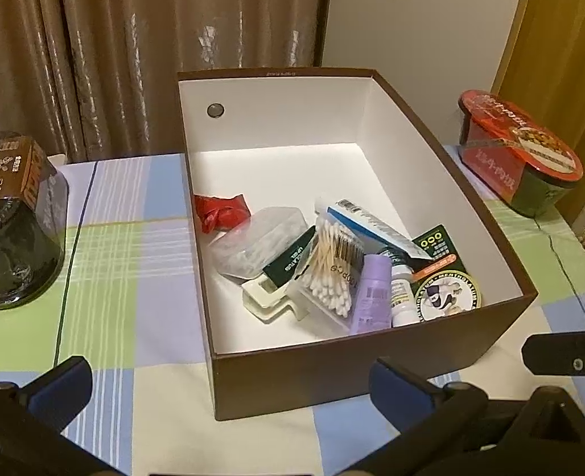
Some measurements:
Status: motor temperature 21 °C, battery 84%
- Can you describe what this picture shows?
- An open brown box with a white inside sits on a checked cloth, holding cotton swabs, a purple bottle and other small items, with black gripper parts at the bottom of the view.
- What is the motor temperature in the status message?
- The motor temperature is 21 °C.
- Which of the purple bottle @ (x=374, y=292) and the red noodle cup @ (x=524, y=156) is at the greater distance from the camera?
- From the camera's viewpoint, the farther of the purple bottle @ (x=374, y=292) and the red noodle cup @ (x=524, y=156) is the red noodle cup.
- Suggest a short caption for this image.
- Open box of small toiletries on a table
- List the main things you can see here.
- Brown box, cotton swabs, purple bottle, white tube, red wrapper, red-lidded tub, dark jar, checked cloth, curtain, gripper
